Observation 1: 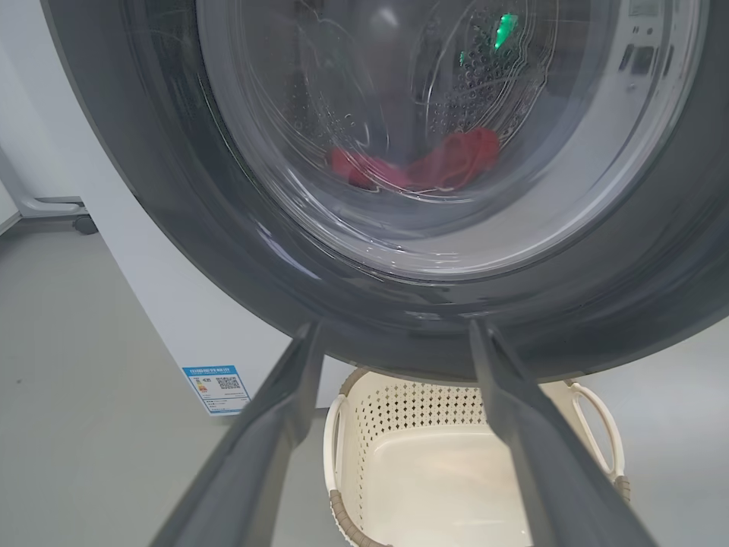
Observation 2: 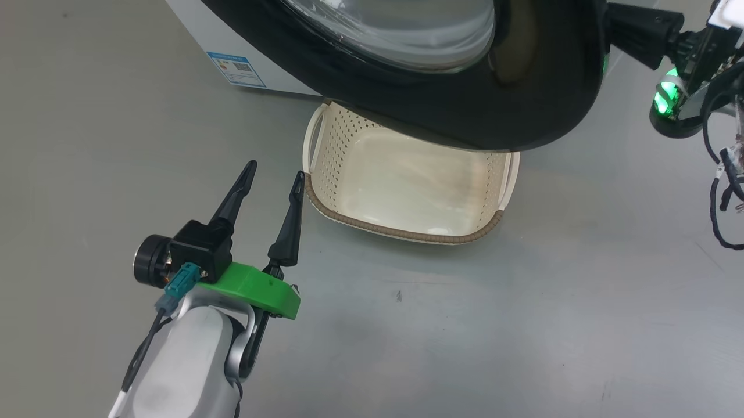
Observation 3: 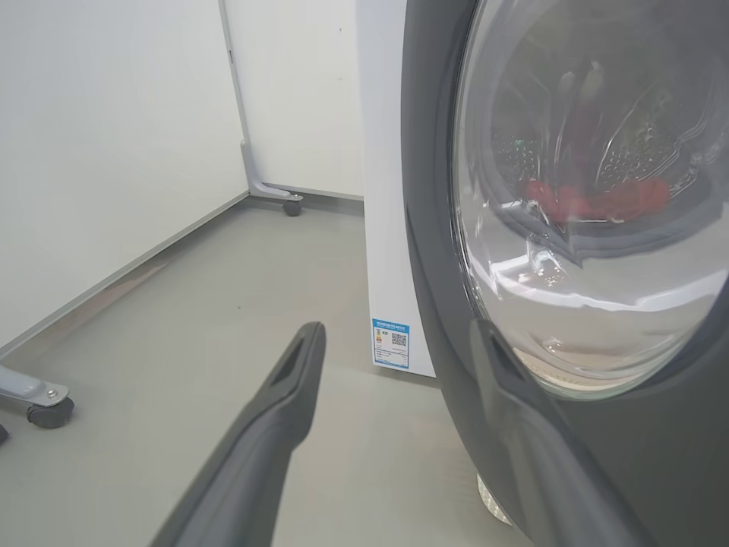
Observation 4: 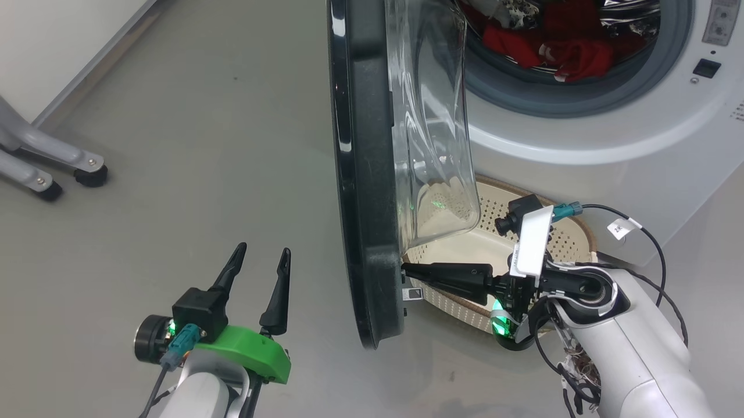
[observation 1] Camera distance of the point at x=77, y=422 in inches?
Roughly 18.1 inches.
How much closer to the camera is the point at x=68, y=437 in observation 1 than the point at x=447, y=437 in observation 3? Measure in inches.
3.9 inches.
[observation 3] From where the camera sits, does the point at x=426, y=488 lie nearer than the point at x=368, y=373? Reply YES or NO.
YES.
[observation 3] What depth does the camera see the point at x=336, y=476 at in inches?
Roughly 19.1 inches.
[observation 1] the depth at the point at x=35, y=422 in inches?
Roughly 17.8 inches.
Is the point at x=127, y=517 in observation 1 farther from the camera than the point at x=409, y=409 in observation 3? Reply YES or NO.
NO.
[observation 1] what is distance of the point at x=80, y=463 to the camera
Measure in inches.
Roughly 16.8 inches.
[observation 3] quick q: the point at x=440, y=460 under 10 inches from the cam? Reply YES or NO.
NO.
